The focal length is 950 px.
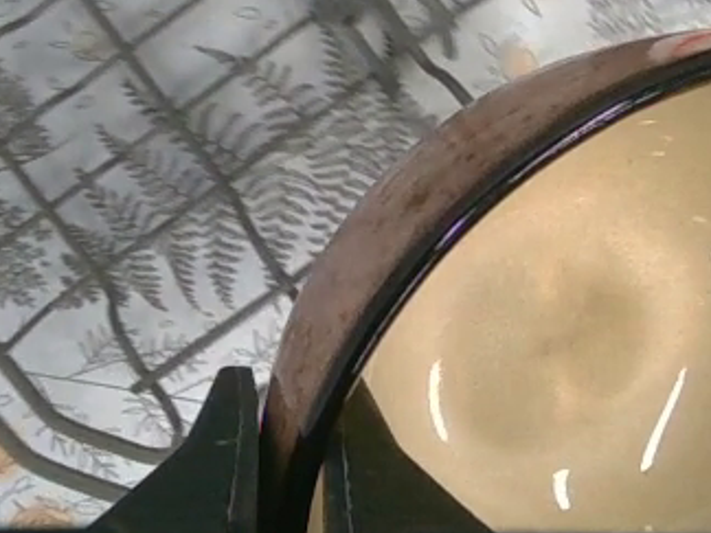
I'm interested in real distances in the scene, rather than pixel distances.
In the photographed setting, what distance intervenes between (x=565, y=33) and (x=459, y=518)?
11.19 inches

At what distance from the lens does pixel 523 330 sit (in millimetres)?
179

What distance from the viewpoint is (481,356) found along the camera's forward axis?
7.04 inches

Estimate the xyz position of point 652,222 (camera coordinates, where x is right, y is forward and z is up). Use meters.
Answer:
(0.053, 0.172, 0.008)

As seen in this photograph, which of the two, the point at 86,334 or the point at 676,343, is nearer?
the point at 676,343

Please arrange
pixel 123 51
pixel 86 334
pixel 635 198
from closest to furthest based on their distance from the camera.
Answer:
pixel 635 198 < pixel 123 51 < pixel 86 334

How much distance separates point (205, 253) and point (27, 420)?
0.316 feet

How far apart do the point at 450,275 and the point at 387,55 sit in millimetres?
189

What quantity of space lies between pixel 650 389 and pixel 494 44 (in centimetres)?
18.8

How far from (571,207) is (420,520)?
0.095 m

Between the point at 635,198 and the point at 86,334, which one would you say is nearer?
the point at 635,198

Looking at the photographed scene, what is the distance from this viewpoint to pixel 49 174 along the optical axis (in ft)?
1.125

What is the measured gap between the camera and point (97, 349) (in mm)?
357

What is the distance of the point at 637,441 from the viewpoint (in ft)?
0.616

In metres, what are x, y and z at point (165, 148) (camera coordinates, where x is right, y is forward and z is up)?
(-0.070, 0.343, 0.043)

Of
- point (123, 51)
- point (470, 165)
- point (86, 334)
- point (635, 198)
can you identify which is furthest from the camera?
point (86, 334)

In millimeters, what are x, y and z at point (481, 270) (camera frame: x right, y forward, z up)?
(22, 171, -1)

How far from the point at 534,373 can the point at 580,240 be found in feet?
0.093

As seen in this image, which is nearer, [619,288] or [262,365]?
[619,288]

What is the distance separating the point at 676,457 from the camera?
0.186 meters

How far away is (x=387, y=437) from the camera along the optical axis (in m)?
0.112

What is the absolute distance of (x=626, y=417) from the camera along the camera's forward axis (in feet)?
0.616

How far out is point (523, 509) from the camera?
186 mm
